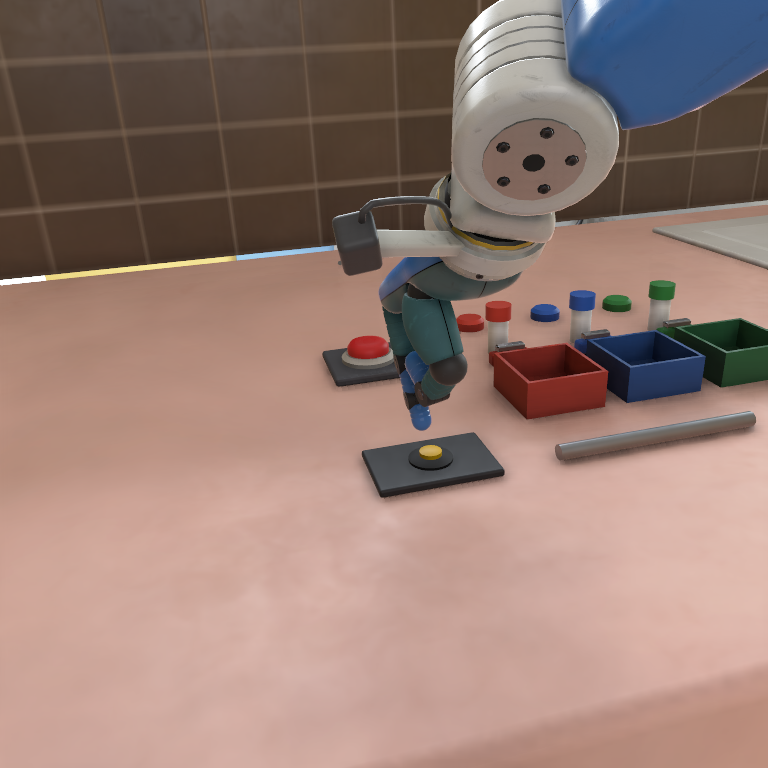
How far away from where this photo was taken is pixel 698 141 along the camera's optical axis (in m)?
1.265

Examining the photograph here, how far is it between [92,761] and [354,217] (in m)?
0.256

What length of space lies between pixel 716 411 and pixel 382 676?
37.1 centimetres

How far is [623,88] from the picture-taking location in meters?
0.263

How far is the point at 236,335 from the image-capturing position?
785 mm

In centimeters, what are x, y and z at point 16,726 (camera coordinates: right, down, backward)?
(-16.6, 15.5, -31.5)

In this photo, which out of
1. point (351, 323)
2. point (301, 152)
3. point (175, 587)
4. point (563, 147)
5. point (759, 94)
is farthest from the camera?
point (759, 94)

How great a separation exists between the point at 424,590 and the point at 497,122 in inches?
9.59

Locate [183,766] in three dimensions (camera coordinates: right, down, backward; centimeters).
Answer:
(-8.4, 16.0, -29.2)

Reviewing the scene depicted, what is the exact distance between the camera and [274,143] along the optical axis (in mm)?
1091

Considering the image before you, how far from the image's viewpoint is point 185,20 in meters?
0.998

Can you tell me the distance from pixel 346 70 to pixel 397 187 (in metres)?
0.196

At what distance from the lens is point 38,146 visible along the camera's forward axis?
1014 millimetres

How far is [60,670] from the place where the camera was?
0.344 m

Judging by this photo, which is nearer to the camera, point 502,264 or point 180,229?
point 502,264

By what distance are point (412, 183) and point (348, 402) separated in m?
0.665

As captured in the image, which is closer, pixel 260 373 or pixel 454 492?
pixel 454 492

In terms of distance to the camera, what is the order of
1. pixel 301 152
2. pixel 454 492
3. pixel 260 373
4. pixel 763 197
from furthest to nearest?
pixel 763 197
pixel 301 152
pixel 260 373
pixel 454 492

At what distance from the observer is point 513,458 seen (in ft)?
1.668

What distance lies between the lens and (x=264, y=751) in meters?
0.297

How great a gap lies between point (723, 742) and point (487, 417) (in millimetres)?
291

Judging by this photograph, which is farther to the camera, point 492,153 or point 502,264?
point 502,264

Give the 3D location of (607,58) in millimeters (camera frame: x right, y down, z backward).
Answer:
(81, -118, -254)
